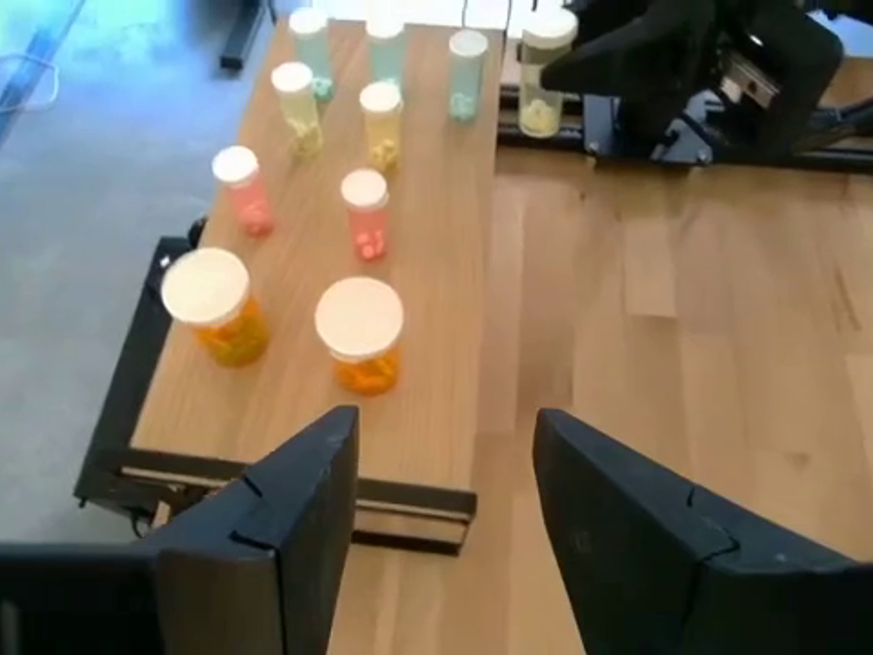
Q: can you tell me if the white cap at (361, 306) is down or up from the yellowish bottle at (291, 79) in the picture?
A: Down.
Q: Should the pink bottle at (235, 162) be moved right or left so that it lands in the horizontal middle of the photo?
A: Right.
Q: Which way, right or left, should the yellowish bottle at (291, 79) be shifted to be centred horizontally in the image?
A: Right.
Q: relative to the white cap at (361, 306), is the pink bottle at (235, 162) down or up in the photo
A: Up.
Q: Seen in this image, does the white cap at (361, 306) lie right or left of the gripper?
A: Left.
